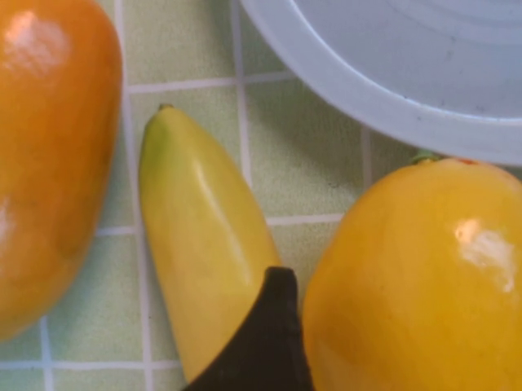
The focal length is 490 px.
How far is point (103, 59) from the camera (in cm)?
14.5
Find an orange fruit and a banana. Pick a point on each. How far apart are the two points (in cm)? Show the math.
Orange fruit: at (49, 163), depth ≈ 14.0 cm
Banana: at (203, 244), depth ≈ 14.7 cm
Difference across the image ≈ 4.9 cm
Depth difference = 14.7 - 14.0 = 0.7 cm
Straight-line distance = √(difference across the image² + depth difference²) = √(4.9² + 0.7²) = 4.9 cm
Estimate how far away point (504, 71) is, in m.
0.15
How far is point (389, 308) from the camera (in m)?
0.12
